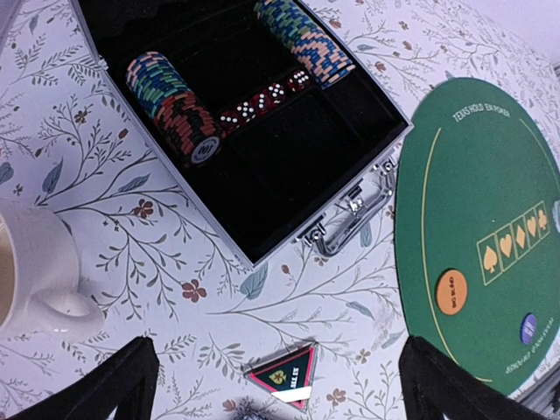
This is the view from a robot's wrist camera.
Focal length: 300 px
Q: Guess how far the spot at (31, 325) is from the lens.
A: 12.1 cm
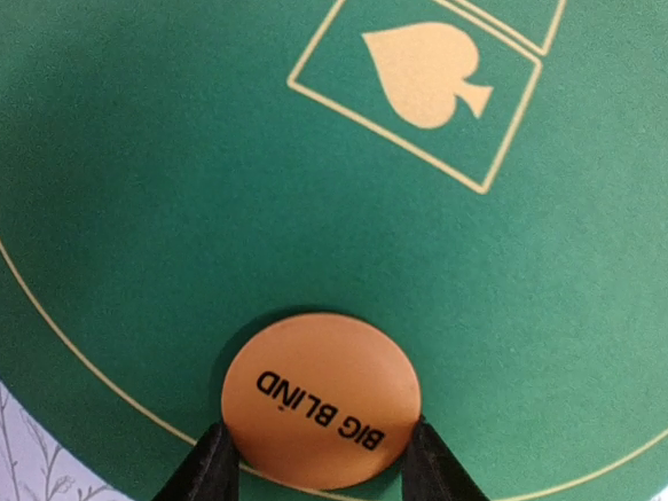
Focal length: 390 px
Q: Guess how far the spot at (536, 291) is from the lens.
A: 9.4 cm
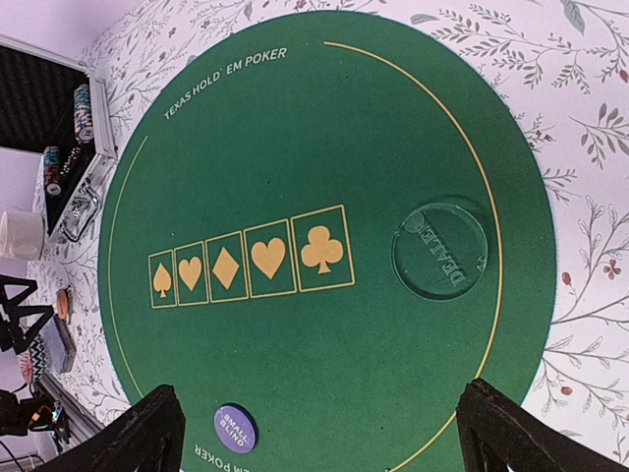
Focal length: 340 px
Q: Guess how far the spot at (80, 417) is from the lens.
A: 41.0 cm
